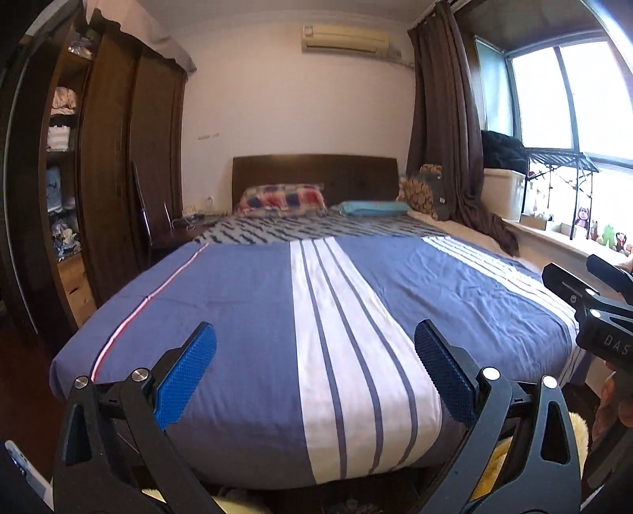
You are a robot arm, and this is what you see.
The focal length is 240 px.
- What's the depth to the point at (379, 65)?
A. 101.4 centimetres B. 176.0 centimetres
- B. 176.0 centimetres
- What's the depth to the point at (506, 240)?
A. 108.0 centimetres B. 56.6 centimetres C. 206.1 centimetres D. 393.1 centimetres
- A. 108.0 centimetres
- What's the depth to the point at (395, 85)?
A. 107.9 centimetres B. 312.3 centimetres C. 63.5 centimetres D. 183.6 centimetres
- D. 183.6 centimetres
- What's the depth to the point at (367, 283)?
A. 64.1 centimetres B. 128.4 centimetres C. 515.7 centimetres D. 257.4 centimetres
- A. 64.1 centimetres
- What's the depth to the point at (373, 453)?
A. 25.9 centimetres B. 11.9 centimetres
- A. 25.9 centimetres
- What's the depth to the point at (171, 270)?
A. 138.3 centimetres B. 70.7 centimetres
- B. 70.7 centimetres
